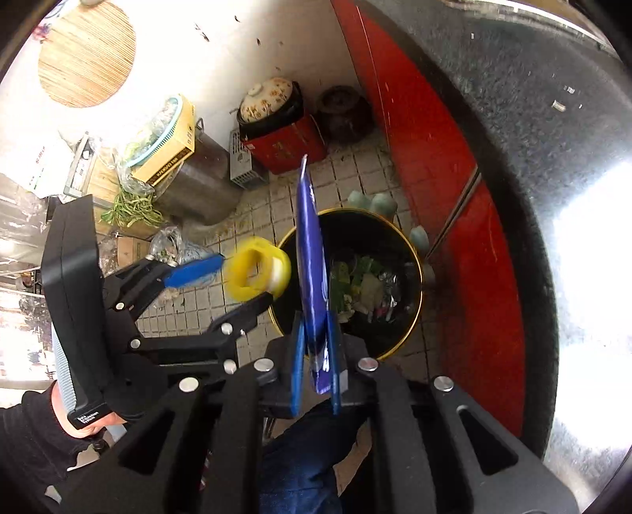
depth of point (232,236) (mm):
1065
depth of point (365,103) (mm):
772
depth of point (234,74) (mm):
697
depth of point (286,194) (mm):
1006
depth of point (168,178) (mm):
734
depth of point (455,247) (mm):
309
